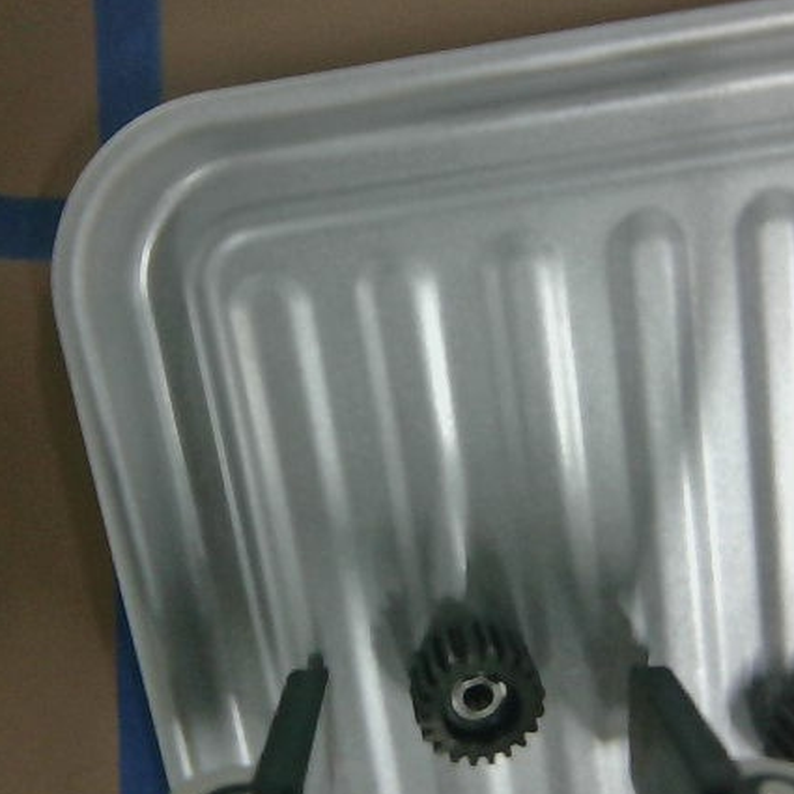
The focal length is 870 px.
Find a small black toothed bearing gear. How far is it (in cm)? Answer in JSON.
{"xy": [475, 680], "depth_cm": 14.7}
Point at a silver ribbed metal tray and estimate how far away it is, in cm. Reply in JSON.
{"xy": [574, 327], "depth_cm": 14.2}
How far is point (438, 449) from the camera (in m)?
0.15
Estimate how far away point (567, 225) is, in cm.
13.8
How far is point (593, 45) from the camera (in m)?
0.13
